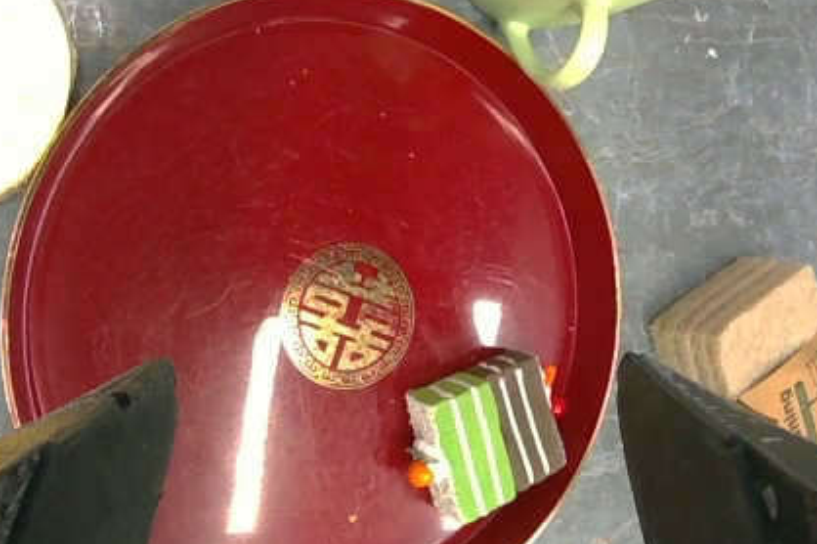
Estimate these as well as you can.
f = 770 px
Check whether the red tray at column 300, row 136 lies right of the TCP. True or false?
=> false
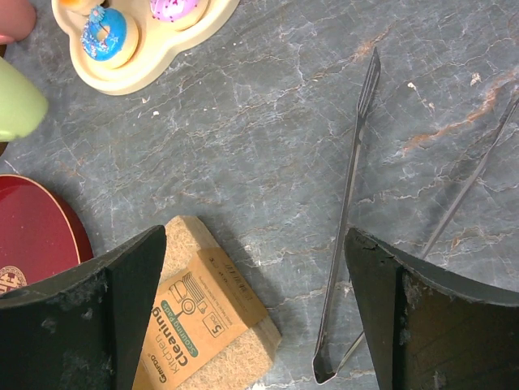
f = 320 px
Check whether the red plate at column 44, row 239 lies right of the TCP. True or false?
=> false
